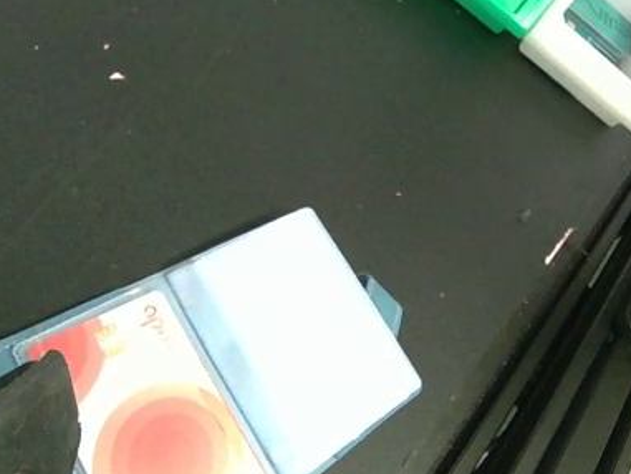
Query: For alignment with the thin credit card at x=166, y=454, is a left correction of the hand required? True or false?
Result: True.
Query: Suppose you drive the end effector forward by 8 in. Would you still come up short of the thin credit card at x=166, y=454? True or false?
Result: False.
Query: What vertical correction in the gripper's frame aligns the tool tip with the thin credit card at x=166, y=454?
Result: Down 4.6 in.
